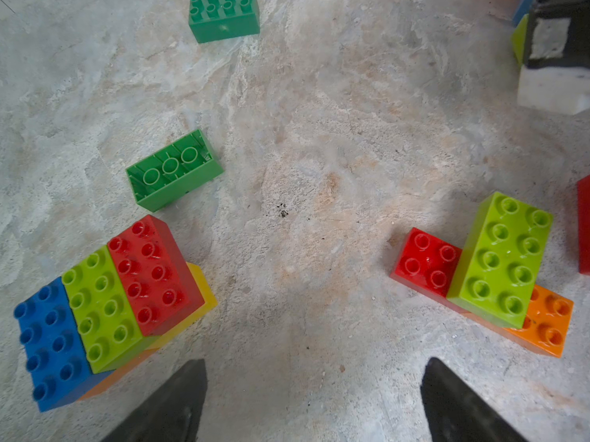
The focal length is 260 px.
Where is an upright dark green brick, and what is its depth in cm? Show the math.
Position in the image: (223, 13)
Edge pixels: (188, 20), (258, 8)
Size in pixels = sqrt((258 - 188)^2 + (20 - 8)^2) = 71 px
Actual size ≈ 6.4 cm
Distance = focal length * actual size / size in pixels = 260 * 6.4 / 71 = 23.4 cm
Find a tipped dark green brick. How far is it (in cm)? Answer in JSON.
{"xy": [173, 168], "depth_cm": 20.6}
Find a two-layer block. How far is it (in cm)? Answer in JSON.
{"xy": [111, 301], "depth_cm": 15.1}
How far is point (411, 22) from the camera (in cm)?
23.9
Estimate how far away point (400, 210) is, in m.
0.191
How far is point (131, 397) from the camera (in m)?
0.173
